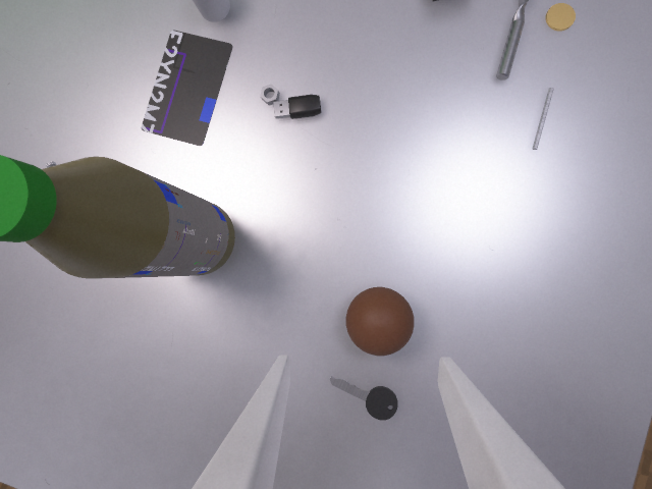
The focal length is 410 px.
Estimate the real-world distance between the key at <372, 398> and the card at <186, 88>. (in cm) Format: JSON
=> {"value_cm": 27.9}
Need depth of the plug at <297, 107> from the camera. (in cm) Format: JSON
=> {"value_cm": 30.8}
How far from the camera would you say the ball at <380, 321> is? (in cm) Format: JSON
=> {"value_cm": 25.5}
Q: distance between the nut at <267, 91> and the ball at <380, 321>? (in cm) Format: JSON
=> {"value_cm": 19.6}
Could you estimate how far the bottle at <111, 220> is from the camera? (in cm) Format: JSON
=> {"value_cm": 17.5}
